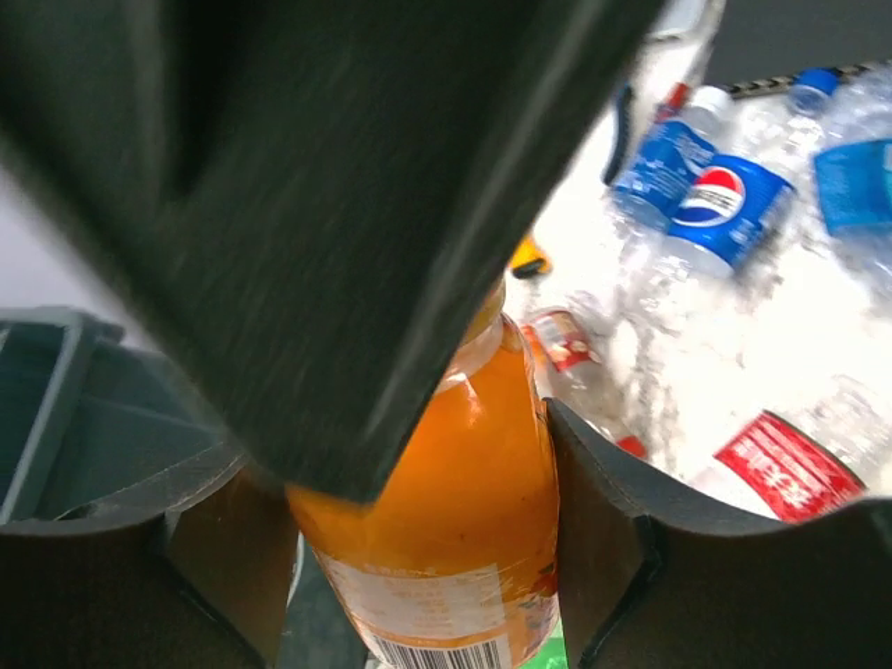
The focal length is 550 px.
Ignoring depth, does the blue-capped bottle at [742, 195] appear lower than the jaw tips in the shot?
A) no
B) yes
A
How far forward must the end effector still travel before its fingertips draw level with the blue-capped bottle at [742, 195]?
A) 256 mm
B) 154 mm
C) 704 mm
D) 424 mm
A
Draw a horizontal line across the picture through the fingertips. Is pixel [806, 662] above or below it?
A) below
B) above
A
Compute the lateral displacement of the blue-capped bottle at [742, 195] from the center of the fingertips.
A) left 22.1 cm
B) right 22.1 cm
B
